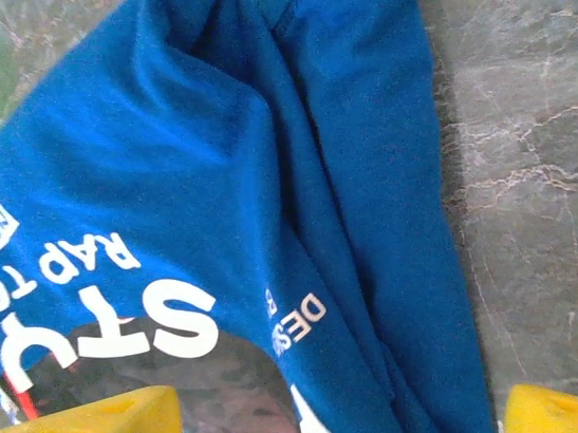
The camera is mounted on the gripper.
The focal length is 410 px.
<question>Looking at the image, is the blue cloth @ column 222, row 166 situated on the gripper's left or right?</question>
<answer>Left.</answer>
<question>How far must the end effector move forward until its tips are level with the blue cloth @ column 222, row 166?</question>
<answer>5.1 cm.</answer>
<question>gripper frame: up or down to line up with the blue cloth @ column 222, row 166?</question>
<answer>Up.</answer>
